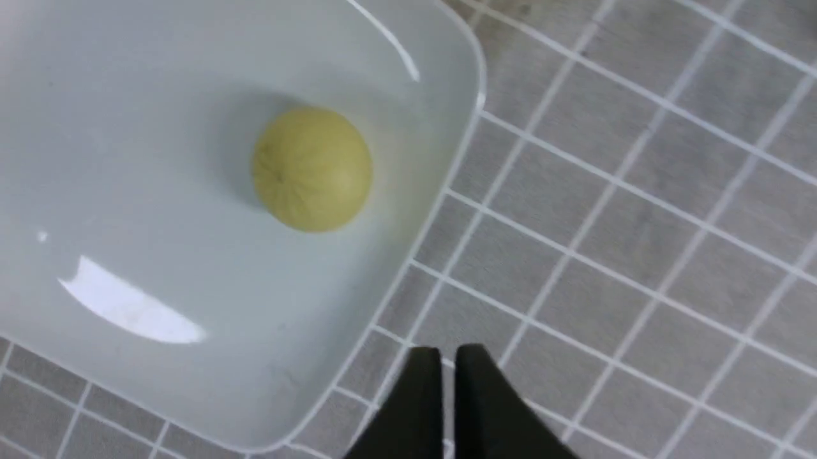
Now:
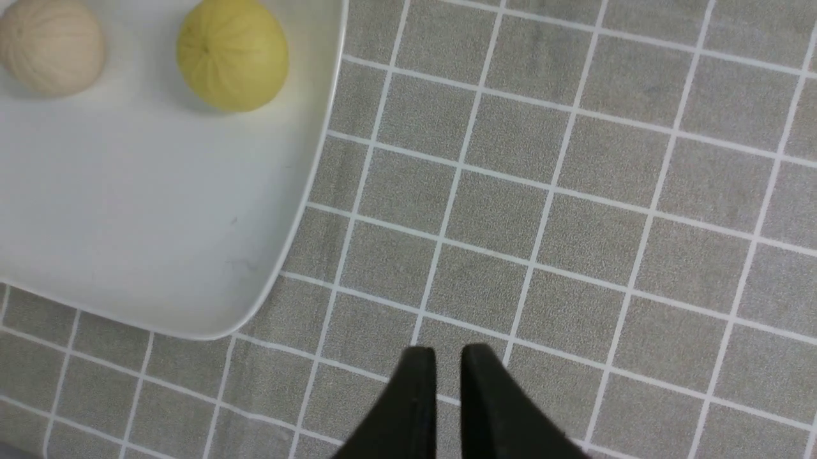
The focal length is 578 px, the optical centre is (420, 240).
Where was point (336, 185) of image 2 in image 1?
[396, 310]
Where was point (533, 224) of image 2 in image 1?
[586, 391]
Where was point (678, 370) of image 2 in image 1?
out of view
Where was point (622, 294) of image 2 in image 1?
out of view
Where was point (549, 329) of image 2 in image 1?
out of view
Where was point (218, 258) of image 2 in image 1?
[261, 365]
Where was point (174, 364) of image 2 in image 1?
[194, 442]
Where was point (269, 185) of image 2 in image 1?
[327, 305]
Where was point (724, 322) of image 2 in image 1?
out of view
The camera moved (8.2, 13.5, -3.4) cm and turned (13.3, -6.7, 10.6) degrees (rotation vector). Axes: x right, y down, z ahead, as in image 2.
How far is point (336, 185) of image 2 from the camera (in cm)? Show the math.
Match in image 1: (396, 310)
Lens distortion: small
Without the rotation = (396, 310) rotated by (-13.3, 6.7, -10.6) degrees = (491, 450)
Parallax in y = 450 − 185 = 265 px
Pixels from centre = 450 − 240 = 210 px
Depth = (focal length × move down − pixels from centre × move ahead) ÷ parallax = (578 × 13.5 − 210 × (-3.4)) ÷ 265 = (7803 − (-714)) ÷ 265 = 8517 ÷ 265 = 32.1 cm
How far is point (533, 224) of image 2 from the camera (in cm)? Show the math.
Match in image 1: (586, 391)
Lens distortion: small
Without the rotation = (586, 391) rotated by (-13.3, 6.7, -10.6) degrees = (724, 511)
Parallax in y = 511 − 224 = 287 px
Pixels from centre = 511 − 240 = 271 px
Depth = (focal length × move down − pixels from centre × move ahead) ÷ parallax = (578 × 13.5 − 271 × (-3.4)) ÷ 287 = (7803 − (-921.4)) ÷ 287 = 8724.4 ÷ 287 = 30.4 cm
